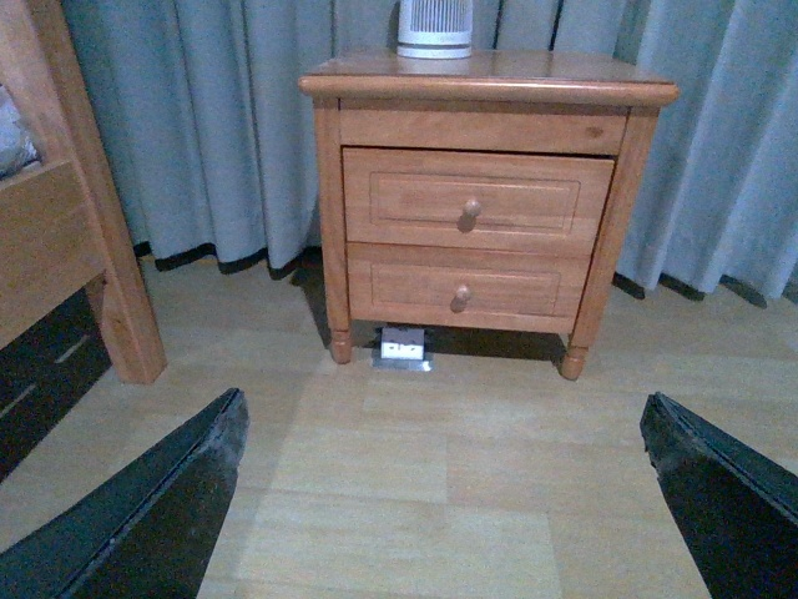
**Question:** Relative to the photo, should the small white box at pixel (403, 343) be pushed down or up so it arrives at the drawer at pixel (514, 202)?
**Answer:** Up.

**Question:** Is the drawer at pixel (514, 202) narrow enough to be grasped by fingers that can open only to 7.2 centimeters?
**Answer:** Nope.

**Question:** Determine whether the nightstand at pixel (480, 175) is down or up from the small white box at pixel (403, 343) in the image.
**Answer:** Up.

